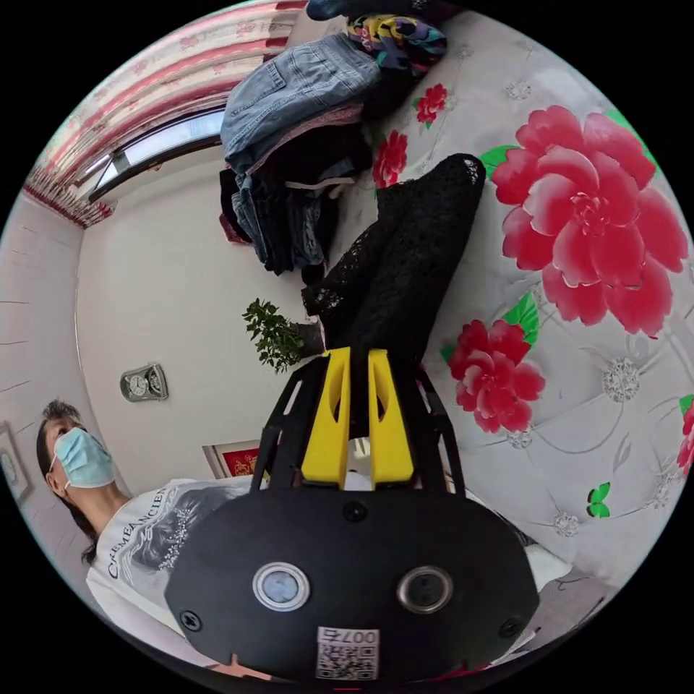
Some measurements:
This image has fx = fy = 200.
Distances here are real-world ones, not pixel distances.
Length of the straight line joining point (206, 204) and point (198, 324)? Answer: Approximately 1.0 m.
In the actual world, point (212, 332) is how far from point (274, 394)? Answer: Approximately 0.6 m.
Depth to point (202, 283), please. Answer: Approximately 1.2 m.
